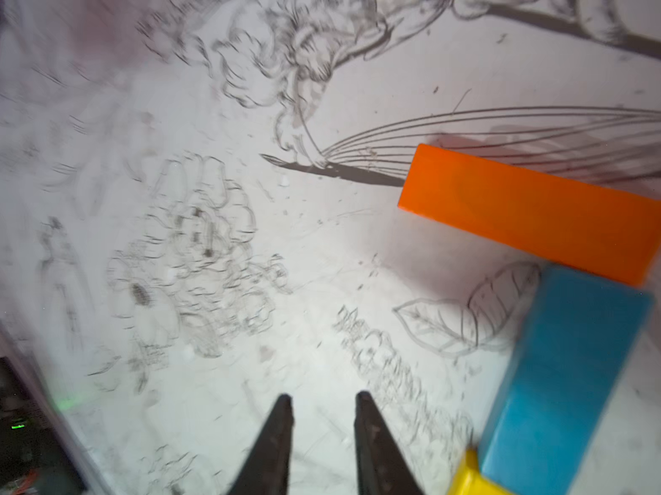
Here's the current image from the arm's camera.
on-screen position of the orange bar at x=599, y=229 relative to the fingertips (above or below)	Above.
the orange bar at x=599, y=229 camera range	4.0 in.
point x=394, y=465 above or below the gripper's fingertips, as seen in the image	Below.
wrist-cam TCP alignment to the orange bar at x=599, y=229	Right by 3.9 in, up by 1.9 in.
